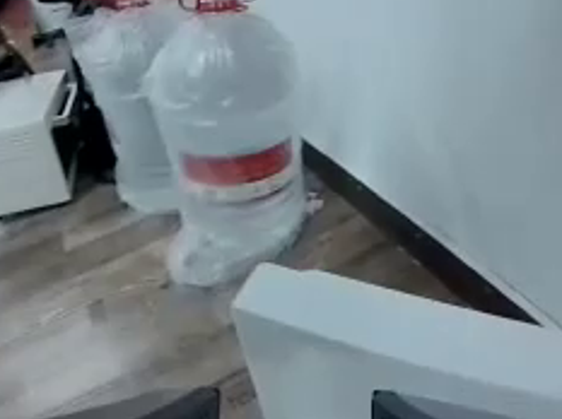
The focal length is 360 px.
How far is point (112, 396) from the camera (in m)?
0.518
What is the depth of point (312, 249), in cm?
74.6
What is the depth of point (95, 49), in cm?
62.6
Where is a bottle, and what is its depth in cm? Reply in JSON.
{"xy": [223, 83], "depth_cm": 51.1}
